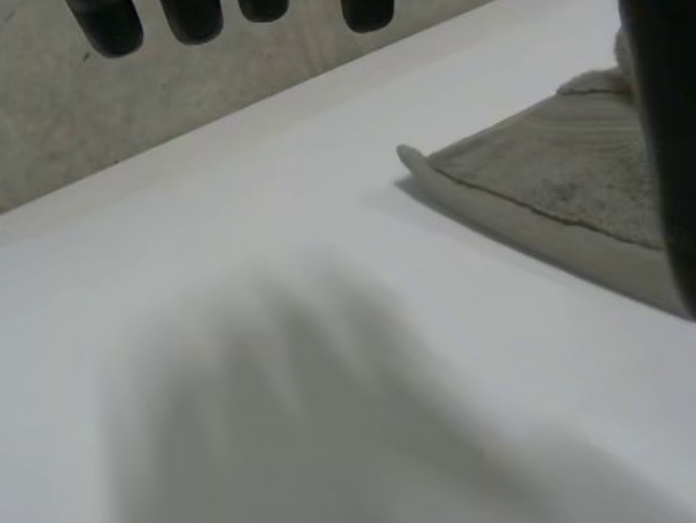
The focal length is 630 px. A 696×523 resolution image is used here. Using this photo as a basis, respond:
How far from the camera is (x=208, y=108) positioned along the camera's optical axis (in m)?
0.64

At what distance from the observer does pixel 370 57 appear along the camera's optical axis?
0.67 metres

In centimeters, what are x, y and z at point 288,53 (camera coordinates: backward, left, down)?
(-65.3, 6.2, -21.8)

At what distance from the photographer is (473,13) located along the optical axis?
70.4 cm

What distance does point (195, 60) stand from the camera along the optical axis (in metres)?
0.62

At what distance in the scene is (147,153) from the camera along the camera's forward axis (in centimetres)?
60.5

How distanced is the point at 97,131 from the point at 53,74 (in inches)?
2.41

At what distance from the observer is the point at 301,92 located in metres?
0.62

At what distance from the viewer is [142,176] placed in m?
0.53

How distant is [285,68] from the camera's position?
657mm

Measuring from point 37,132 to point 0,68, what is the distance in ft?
0.20

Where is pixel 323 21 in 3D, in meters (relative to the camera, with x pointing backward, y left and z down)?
(-0.658, 0.026, -0.255)

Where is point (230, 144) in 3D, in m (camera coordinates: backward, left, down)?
(-0.531, 0.098, -0.099)

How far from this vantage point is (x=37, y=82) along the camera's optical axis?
56.8 centimetres
